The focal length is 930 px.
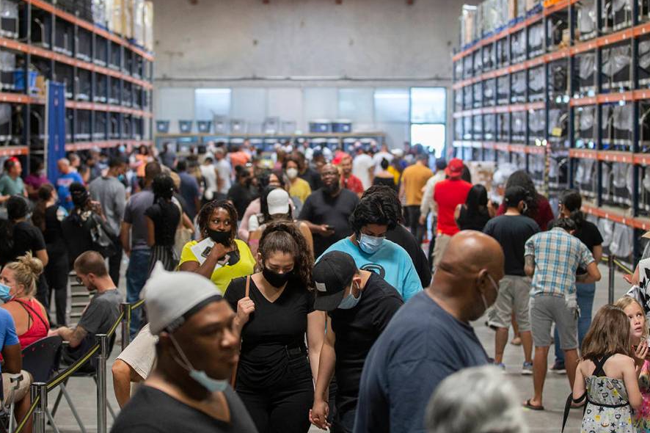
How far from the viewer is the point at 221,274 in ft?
19.7

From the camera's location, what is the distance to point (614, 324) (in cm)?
525

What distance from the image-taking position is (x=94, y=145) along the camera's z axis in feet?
68.8

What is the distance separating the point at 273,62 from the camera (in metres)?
34.0

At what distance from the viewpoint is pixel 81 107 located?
19.9 metres

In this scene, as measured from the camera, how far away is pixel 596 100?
1456cm

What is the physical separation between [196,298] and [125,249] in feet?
25.2

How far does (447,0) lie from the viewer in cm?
3371

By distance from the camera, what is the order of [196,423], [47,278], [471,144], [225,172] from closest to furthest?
[196,423], [47,278], [225,172], [471,144]

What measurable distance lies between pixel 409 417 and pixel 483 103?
73.7 feet

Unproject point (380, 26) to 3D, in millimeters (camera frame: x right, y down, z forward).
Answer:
(2024, -6929, 33926)

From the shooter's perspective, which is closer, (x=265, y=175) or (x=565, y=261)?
(x=565, y=261)

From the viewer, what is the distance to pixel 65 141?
1824 cm

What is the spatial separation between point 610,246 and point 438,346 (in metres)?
11.8

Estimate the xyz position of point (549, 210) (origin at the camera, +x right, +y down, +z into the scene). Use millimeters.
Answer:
(2207, -54, 9170)

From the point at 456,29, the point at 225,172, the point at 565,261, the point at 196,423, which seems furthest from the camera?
the point at 456,29

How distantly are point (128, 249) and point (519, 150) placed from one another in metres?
12.0

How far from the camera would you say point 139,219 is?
9590mm

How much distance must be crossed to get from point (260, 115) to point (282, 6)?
160 inches

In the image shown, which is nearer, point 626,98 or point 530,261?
point 530,261

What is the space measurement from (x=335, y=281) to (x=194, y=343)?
6.32ft

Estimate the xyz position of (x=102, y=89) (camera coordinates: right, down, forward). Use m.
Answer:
(-5.41, -3.10, 22.55)

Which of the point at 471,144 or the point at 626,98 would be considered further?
the point at 471,144
